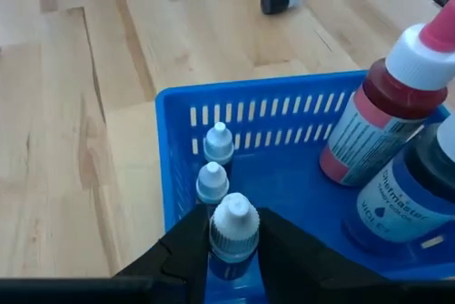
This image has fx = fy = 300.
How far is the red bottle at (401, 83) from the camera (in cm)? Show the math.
Physical span ≈ 3.4 cm
Opposite edges: (377, 61), (432, 112)
Span in pixels = √((432 − 377)² + (112 − 61)²) = 75 px
Depth = focal length × physical span / span in pixels = 300 × 3.4 / 75 = 13.6 cm
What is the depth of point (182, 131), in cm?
17.6
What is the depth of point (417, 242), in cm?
16.7
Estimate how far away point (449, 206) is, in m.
0.114
